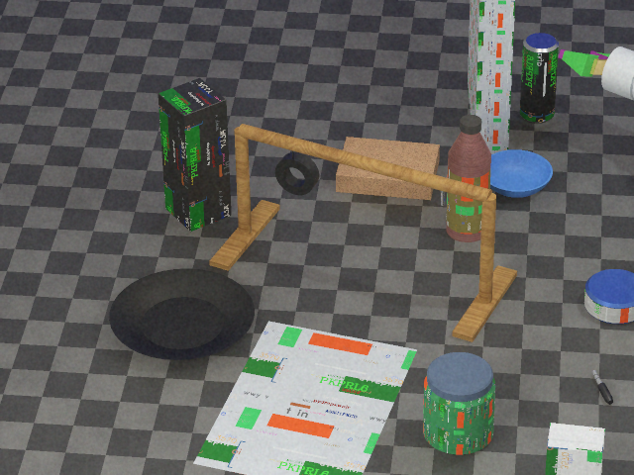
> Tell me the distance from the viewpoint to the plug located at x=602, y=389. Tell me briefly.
Maybe 2.97 metres.
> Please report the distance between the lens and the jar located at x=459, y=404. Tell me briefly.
Roughly 2.83 metres from the viewpoint.
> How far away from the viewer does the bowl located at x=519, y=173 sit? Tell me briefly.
Roughly 3.37 metres.
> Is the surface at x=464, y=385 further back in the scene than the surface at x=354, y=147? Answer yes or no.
no
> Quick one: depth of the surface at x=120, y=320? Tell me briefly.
Maybe 3.09 metres.
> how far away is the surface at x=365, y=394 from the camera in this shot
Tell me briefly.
2.98 metres.
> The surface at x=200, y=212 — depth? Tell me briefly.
It's 3.26 metres away.
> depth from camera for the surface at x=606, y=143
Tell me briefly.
The depth is 3.43 metres.
